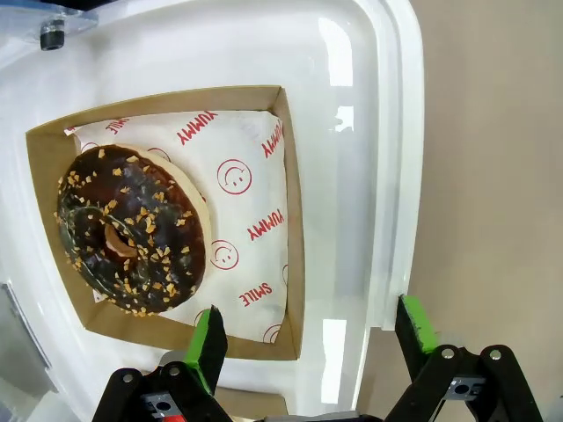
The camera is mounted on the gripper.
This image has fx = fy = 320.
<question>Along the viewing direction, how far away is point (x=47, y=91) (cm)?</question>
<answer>The depth is 15.0 cm.</answer>
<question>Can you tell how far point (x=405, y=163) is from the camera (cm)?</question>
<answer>I'd estimate 12.1 cm.</answer>
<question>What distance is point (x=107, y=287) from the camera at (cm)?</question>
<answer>Around 15.3 cm.</answer>
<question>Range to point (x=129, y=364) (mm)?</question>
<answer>223 mm, roughly.</answer>
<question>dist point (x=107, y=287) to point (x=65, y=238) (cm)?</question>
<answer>roughly 3.6 cm</answer>
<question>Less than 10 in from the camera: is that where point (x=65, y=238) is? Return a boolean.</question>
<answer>True</answer>
